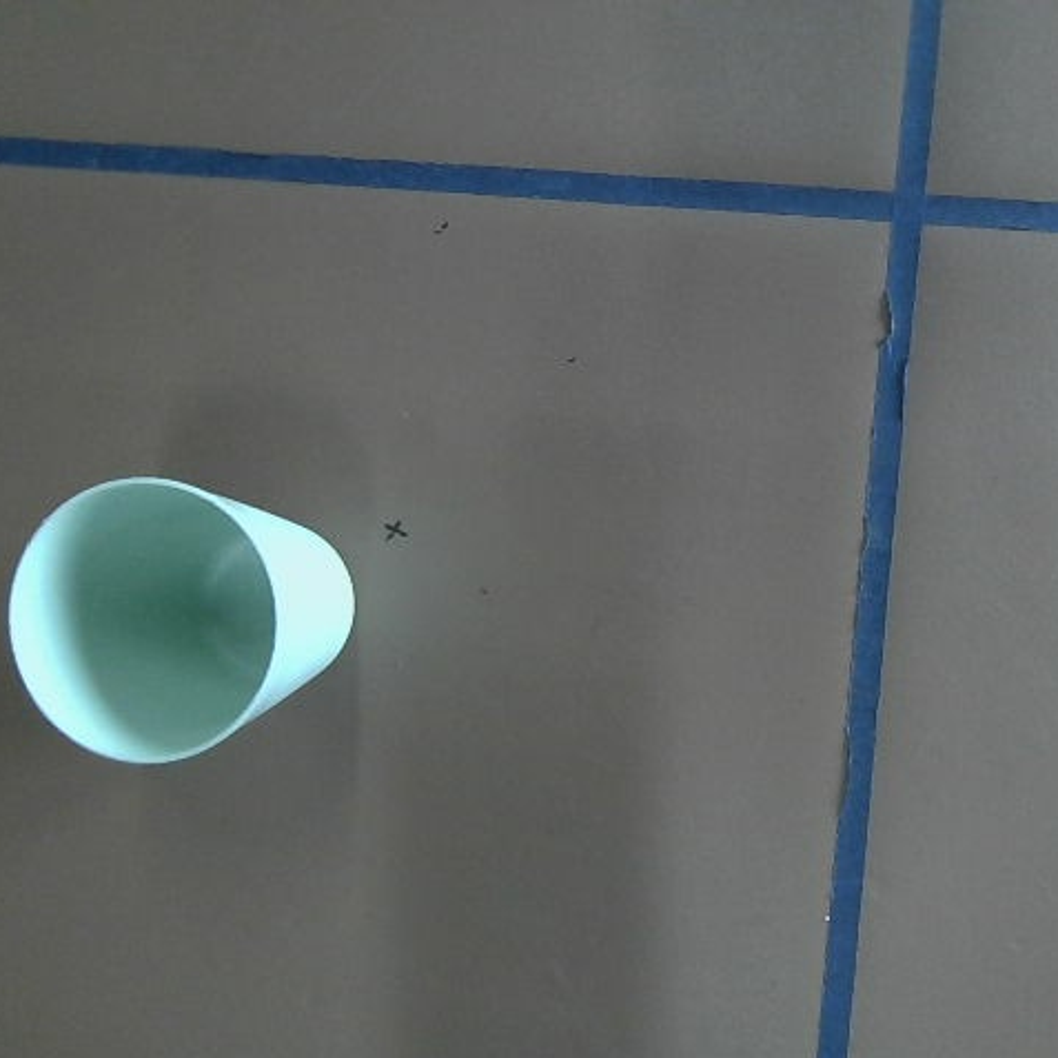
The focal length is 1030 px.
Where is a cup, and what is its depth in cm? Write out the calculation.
Pixel: (176, 608)
Endpoints: (93, 488), (247, 719)
Size in pixels = sqrt((247 - 93)**2 + (719 - 488)**2) = 278 px
Real size ~ 8.5 cm
Depth = focal length * real size / size in pixels = 1030 * 8.5 / 278 = 31.5 cm
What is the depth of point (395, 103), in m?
0.356
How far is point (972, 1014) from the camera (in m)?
0.341
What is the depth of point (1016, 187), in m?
0.343
